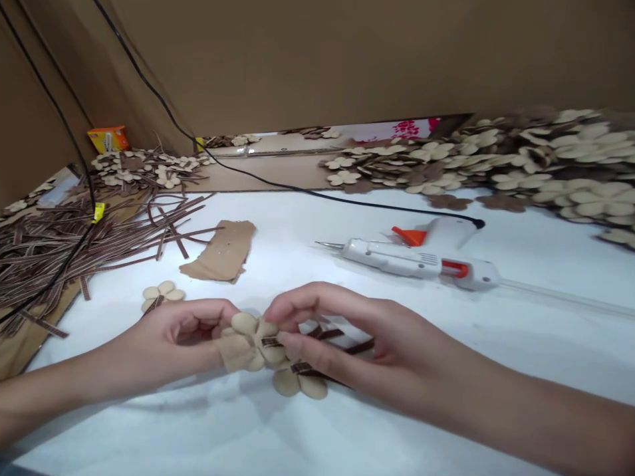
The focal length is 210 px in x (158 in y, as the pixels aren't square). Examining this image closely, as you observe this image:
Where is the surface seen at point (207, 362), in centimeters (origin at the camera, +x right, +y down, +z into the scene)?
(-5.7, 9.6, 10.8)

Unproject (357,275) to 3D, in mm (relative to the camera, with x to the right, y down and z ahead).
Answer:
(36, 51, 263)

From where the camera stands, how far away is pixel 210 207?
31.1cm

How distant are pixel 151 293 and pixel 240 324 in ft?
0.399

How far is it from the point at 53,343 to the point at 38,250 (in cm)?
16.2

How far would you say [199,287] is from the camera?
7.82 inches

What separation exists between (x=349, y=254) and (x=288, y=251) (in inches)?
2.37

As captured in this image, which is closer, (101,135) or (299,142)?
(101,135)

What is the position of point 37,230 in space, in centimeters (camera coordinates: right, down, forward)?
(-36.9, -1.4, 15.9)

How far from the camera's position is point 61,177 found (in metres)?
0.280

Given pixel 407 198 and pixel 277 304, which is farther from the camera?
pixel 407 198

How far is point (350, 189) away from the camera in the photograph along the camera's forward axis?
39.6 centimetres

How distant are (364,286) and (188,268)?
0.182 meters

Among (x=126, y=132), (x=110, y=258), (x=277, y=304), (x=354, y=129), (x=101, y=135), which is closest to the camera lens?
(x=277, y=304)

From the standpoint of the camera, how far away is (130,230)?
0.231 metres

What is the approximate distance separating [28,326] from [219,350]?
0.212 metres

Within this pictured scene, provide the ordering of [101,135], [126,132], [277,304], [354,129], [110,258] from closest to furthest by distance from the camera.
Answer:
[277,304] < [110,258] < [101,135] < [126,132] < [354,129]

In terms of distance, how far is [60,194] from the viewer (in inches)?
9.64

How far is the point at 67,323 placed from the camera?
0.125m

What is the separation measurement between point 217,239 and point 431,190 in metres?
0.319

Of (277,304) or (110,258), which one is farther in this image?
(110,258)

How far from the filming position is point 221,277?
21.2 cm

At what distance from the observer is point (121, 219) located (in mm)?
236
